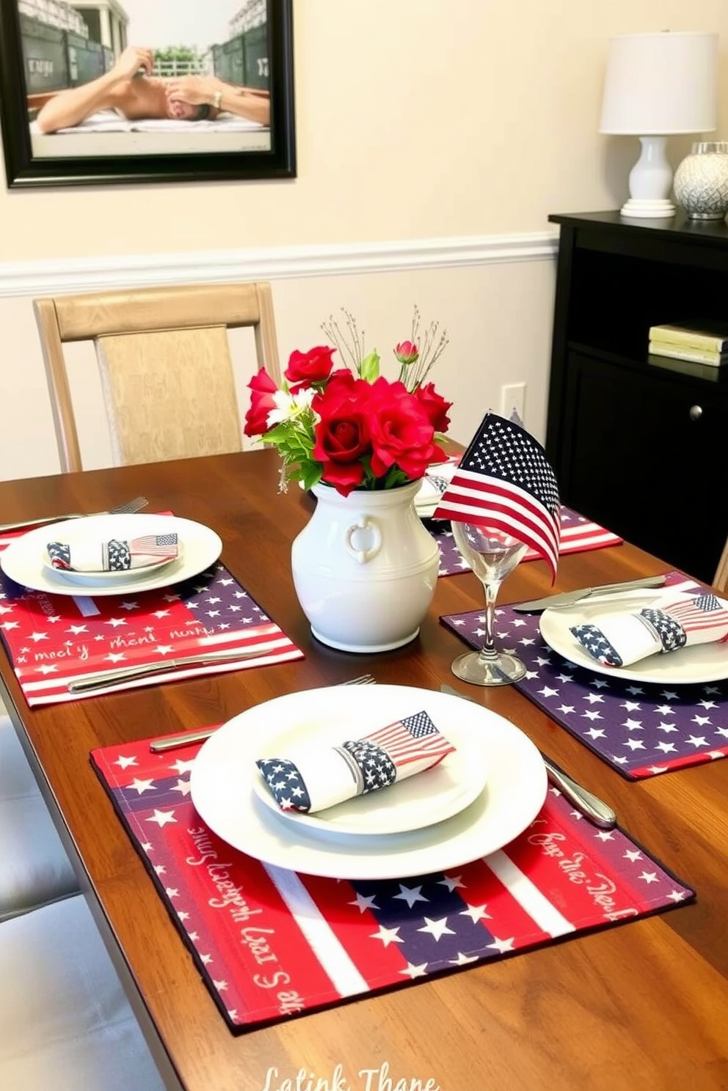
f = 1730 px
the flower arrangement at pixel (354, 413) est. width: 0.19 m
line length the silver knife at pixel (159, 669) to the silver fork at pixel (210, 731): 0.13 m
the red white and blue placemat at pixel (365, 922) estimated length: 0.39 m
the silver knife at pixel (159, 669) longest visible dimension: 0.19 m
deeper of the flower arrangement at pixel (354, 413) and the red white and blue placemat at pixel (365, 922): the flower arrangement
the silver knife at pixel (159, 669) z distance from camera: 1.59 m
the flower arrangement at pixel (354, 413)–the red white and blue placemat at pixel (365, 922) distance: 0.48 m
